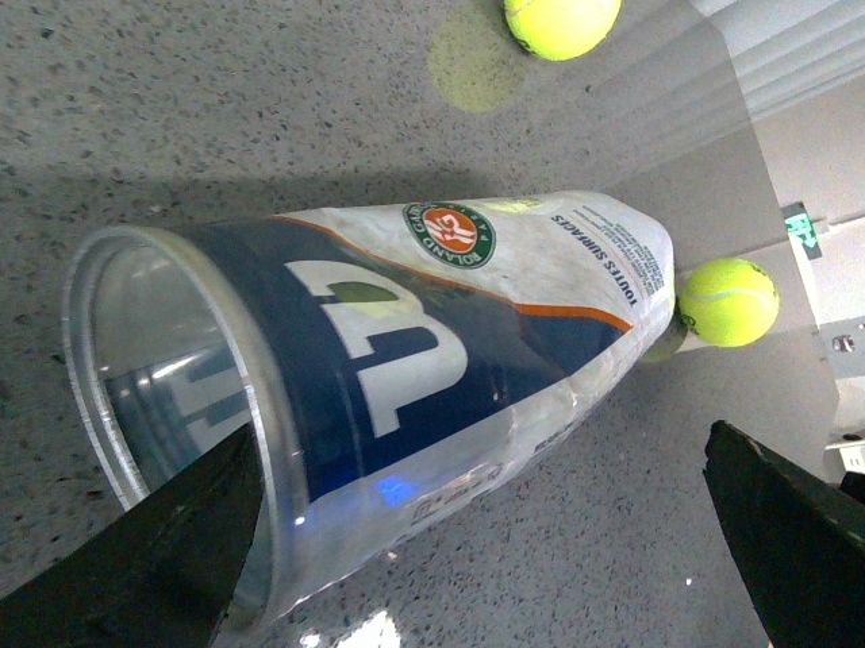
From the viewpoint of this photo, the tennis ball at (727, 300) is 38.5 cm away.
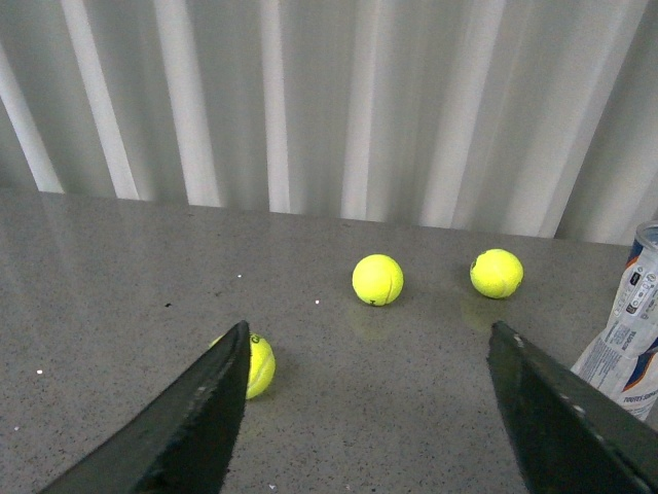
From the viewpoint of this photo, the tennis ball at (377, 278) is 52.2 cm away.
